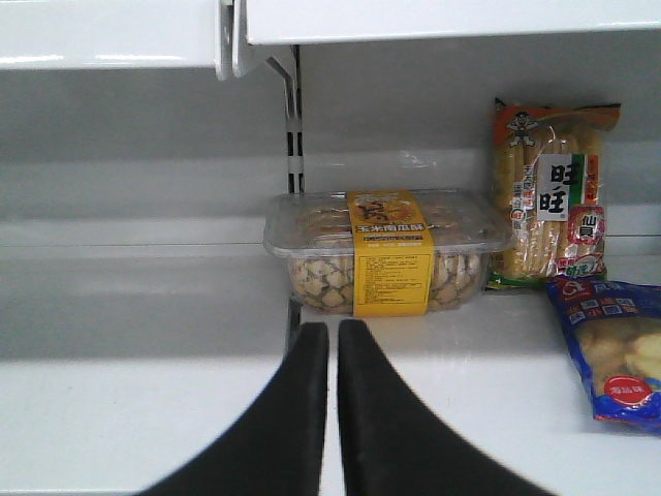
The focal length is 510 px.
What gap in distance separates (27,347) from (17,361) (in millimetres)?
20

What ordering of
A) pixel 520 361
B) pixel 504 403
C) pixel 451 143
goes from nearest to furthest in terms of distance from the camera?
pixel 504 403, pixel 520 361, pixel 451 143

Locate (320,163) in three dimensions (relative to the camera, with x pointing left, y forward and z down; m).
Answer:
(0.011, 0.616, -0.087)

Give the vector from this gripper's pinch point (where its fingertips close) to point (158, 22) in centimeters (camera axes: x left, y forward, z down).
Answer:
(7.0, 8.9, -11.7)

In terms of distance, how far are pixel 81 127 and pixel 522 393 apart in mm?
542

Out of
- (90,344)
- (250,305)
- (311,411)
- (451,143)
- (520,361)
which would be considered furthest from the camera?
(451,143)

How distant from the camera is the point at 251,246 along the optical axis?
65.4cm

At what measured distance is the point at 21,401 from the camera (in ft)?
1.39

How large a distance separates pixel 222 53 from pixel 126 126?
0.43 meters

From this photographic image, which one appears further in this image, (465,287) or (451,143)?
(451,143)

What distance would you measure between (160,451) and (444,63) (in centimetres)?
46.7

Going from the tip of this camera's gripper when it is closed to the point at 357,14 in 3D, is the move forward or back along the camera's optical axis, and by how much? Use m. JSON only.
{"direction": "forward", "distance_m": 0.080}

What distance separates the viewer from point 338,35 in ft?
0.66

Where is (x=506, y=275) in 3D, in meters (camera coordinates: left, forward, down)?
(-0.194, 0.563, 0.043)

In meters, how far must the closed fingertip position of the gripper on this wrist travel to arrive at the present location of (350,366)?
0.03

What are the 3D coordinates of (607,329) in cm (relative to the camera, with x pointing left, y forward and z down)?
(-24.2, 44.9, 8.1)

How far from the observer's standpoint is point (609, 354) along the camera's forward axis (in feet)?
1.38

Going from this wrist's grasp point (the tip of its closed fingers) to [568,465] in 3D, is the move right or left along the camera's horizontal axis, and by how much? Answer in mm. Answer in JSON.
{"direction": "right", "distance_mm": 164}

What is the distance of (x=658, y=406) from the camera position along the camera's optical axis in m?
0.37

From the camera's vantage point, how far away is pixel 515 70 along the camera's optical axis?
1.862 ft

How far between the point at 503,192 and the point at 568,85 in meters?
0.14

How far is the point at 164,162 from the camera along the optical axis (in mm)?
613

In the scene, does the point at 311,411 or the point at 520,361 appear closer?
the point at 311,411

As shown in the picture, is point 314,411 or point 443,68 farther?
point 443,68

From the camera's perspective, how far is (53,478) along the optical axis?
0.35m

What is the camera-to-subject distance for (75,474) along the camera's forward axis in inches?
13.97

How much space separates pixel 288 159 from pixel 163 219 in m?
0.18
